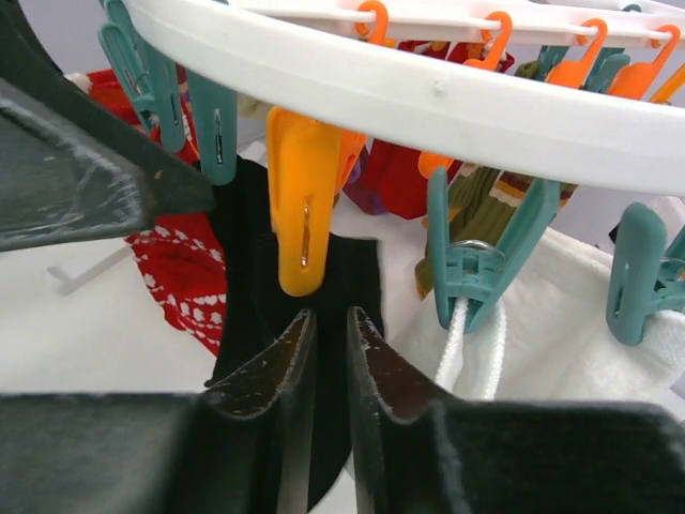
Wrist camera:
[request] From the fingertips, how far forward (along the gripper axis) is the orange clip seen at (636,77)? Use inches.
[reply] 5.8
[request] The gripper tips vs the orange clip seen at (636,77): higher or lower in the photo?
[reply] lower
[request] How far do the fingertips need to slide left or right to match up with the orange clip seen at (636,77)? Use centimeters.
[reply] 17.0 right
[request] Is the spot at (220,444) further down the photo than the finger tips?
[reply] yes
